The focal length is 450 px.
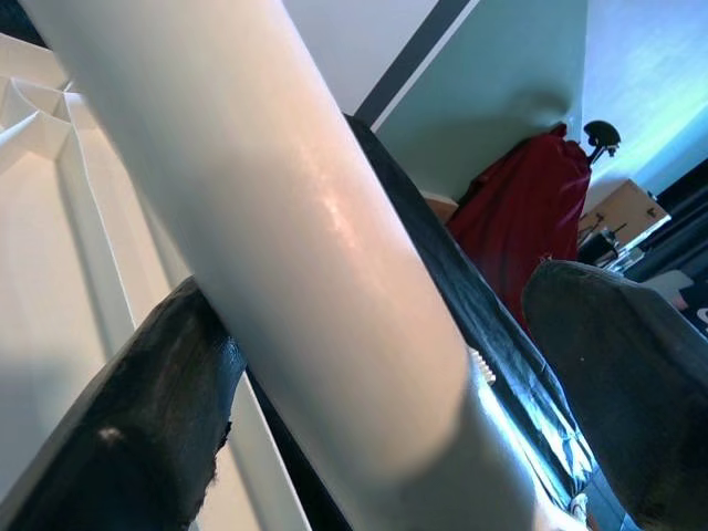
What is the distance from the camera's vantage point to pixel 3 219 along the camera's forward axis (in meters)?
0.241

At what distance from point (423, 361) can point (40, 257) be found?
0.247 meters

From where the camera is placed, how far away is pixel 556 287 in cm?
8.9

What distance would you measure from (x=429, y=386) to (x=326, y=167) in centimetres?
3.8

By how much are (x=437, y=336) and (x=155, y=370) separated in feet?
0.140

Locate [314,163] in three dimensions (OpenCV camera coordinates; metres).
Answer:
(-0.007, -0.015, 0.069)

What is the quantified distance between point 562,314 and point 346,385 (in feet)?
0.148

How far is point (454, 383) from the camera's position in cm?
7.4

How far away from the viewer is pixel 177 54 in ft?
0.203

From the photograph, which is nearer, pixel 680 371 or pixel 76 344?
pixel 680 371

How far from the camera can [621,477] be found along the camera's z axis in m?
0.070

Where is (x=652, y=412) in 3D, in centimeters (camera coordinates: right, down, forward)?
(4.1, 2.1, 6.3)

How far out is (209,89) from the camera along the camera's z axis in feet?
0.206

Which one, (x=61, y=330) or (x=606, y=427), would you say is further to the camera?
(x=61, y=330)

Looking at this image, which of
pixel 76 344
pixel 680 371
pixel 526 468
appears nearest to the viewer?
pixel 680 371

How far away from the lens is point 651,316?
6.8cm

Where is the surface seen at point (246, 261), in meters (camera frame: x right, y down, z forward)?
(-0.016, 0.000, 0.065)

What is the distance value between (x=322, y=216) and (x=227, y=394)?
35mm

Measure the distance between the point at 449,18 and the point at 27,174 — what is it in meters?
0.740

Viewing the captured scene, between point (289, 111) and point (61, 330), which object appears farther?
point (61, 330)

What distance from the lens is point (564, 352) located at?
84mm

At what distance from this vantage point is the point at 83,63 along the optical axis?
0.214 feet

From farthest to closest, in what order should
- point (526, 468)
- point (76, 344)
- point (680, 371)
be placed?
point (76, 344) > point (526, 468) > point (680, 371)
